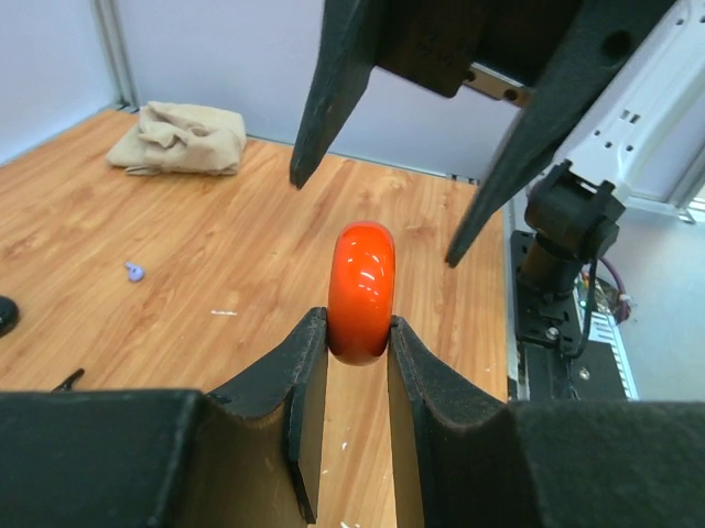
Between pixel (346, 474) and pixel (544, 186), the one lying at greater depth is pixel (544, 186).
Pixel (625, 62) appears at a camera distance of 12.4 centimeters.
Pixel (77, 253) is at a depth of 48.8 centimeters.
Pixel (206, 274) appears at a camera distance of 48.4 centimeters.
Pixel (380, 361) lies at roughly 42.2 centimeters from the camera.
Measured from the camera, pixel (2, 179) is 57.6 centimeters away.
